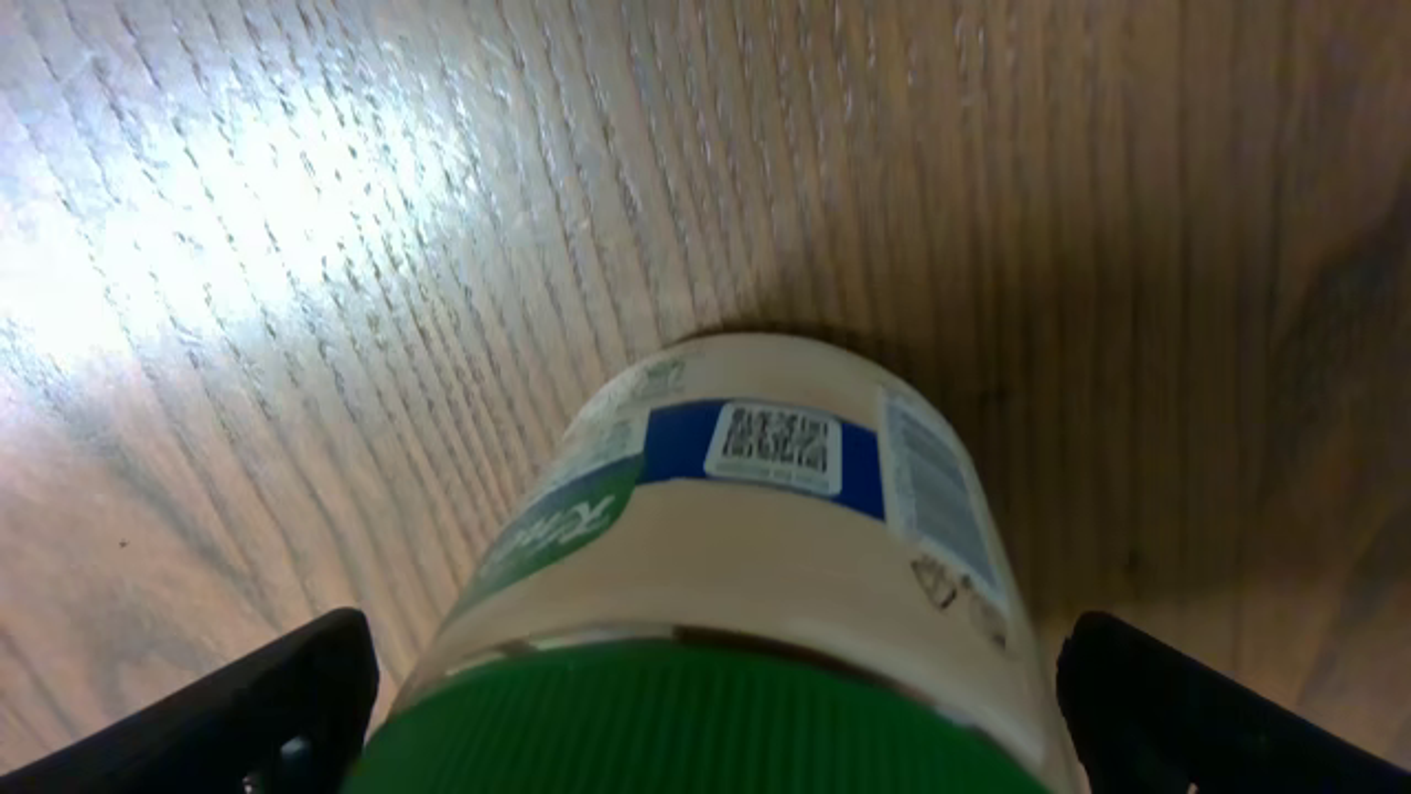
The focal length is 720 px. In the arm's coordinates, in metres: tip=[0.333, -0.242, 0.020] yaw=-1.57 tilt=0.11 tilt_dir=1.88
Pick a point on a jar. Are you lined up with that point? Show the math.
Jar: pixel (759, 550)
Where the gripper would land: (721, 529)
Error right in the image: about 0.007 m
Error up in the image: about 0.033 m, after correcting for the viewing angle (in raw pixels, the point is below the landing spot)
Image right, in the arm's axes = (cos(yaw), sin(yaw)) = (cos(-1.57), sin(-1.57)) = (0.001, -1.000)
Image up, in the arm's axes = (-sin(yaw), cos(yaw)) = (1.000, 0.001)
Move = error right * image right + error up * image up = 0.007 * (0.001, -1.000) + 0.033 * (1.000, 0.001) = (0.033, -0.007) m
New position = tip + move = (0.333, -0.242) + (0.033, -0.007) = (0.366, -0.249) m
Distance to move = sqrt(0.033^2 + (-0.007)^2) = 0.034 m
Lined up (within 0.02 m)? 0.034 >= 0.02, so no
